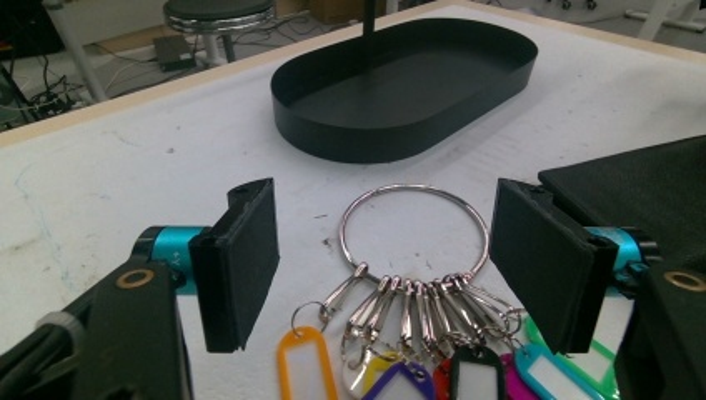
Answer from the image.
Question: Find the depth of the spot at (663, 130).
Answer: 30.5 centimetres

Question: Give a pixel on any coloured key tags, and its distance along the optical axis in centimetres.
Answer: (467, 372), 14.5 centimetres

